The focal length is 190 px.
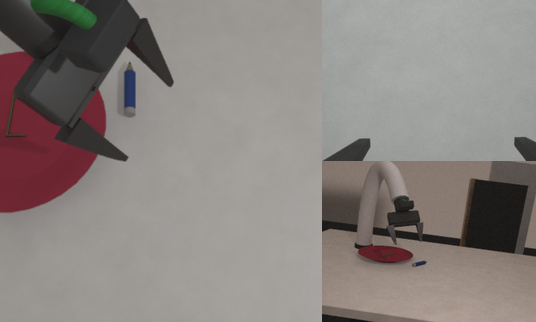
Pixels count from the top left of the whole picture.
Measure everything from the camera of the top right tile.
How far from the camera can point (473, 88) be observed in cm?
26.9

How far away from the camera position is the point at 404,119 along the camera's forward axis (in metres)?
0.267

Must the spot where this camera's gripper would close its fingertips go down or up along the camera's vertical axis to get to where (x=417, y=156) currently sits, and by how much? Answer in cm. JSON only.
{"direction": "down", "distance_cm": 5.6}

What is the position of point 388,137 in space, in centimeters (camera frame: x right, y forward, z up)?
(-5.5, 25.9, -7.6)

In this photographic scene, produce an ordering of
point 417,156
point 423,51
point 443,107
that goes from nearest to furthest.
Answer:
point 417,156, point 443,107, point 423,51

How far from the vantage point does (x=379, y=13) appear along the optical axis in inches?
14.83

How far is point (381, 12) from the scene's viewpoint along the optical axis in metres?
0.377

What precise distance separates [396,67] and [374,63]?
0.041 m

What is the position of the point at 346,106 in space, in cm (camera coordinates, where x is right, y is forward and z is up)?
(-12.5, 29.3, -3.9)

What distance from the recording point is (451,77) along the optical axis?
28.3 centimetres

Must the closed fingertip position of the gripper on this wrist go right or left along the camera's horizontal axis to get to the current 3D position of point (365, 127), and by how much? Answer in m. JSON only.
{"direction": "left", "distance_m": 0.098}

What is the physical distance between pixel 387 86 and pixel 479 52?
0.150m

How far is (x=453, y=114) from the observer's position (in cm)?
25.7

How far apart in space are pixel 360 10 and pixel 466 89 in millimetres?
274

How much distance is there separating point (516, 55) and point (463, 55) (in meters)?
0.076

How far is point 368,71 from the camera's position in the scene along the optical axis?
12.45 inches

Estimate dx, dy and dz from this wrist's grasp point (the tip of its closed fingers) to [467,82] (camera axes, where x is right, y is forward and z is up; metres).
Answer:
(0.046, 0.151, 0.036)

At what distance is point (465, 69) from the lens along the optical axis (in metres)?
0.286

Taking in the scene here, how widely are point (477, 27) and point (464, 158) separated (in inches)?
7.93

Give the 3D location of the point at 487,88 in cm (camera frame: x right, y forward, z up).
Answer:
(8.1, 26.5, -1.1)

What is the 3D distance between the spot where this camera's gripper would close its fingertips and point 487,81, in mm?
167

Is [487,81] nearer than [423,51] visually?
Yes

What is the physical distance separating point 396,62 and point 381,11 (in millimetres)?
129

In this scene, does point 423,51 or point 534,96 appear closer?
point 534,96

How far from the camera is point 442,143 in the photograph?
24.3 cm

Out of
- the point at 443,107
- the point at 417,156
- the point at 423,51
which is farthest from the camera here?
the point at 423,51

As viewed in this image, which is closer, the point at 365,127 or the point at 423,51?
the point at 365,127
